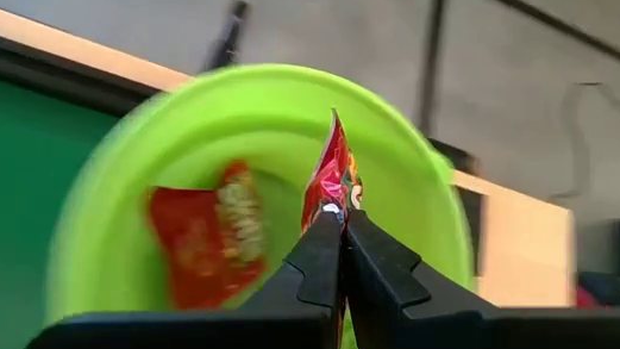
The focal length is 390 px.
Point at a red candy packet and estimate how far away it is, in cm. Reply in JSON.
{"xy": [207, 220], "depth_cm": 19.4}
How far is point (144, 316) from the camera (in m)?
0.04
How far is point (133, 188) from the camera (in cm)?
15.1
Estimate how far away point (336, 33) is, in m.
1.40
